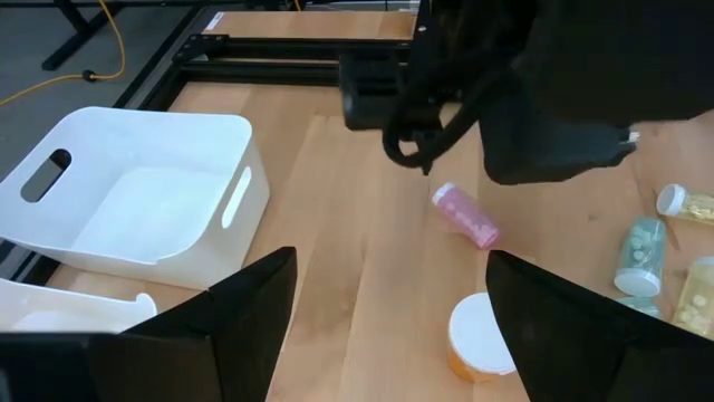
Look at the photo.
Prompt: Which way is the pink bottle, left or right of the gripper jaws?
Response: For the pink bottle, it's right.

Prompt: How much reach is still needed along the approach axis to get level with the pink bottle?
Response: Around 0.199 meters forward.

